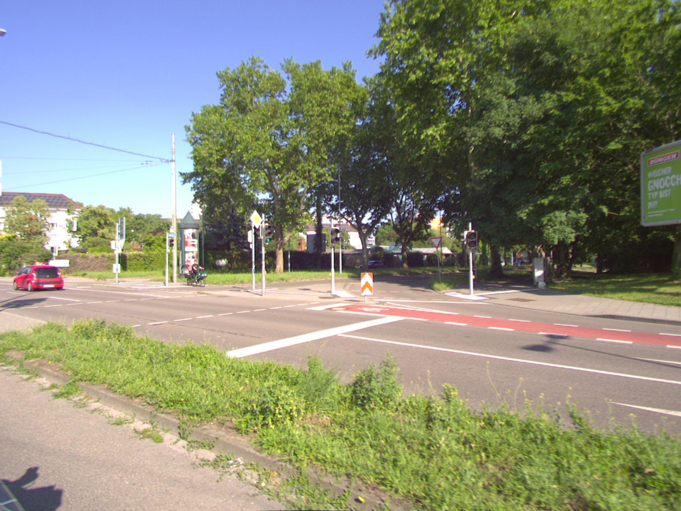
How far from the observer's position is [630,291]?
1743cm

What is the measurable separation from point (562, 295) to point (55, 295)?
77.1 ft

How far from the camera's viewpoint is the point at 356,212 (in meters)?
48.9

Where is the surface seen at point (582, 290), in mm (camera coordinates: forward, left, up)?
(19202, -10422, -1466)

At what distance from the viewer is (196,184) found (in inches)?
1485

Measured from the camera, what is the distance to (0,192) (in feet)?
36.0

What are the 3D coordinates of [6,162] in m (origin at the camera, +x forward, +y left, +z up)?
(10.85, 9.03, 2.46)

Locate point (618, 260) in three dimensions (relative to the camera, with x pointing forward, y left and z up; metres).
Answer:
(37.21, -23.06, -0.40)

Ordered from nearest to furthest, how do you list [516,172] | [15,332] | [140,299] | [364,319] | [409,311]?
[15,332] < [364,319] < [409,311] < [140,299] < [516,172]

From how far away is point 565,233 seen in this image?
62.2 feet

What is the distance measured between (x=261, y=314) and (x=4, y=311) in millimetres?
8481

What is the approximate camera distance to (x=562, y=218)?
19.6 meters

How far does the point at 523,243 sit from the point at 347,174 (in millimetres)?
23936

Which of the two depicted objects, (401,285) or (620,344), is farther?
(401,285)

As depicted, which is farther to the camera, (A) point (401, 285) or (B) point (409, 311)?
(A) point (401, 285)

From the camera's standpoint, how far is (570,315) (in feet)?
45.3

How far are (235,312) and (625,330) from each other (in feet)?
33.0

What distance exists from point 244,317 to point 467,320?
19.5 feet

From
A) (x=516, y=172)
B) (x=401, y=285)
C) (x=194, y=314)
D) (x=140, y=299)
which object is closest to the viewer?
(x=194, y=314)

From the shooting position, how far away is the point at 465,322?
10.7 meters

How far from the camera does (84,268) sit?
44482 mm

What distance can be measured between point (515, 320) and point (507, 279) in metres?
19.8
